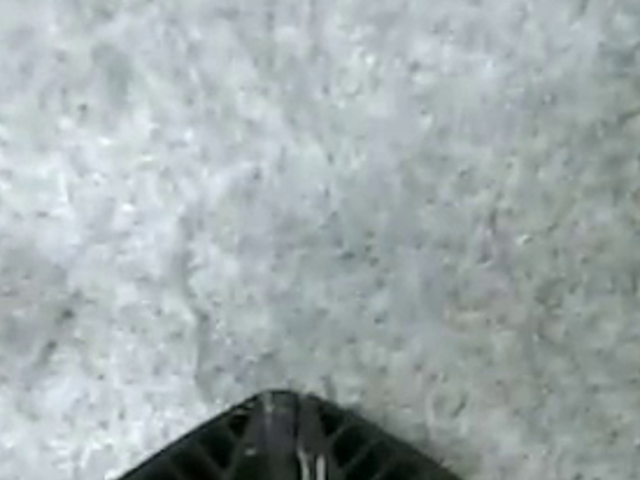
d(the spot at pixel <43, 108>, the spot at pixel <124, 133>) (millimetres): 11
depth of the spot at pixel <315, 115> (millimetres): 136
depth to the spot at pixel <538, 255> (millimetres): 139
the spot at pixel <361, 124> depth estimate (millimetres): 136
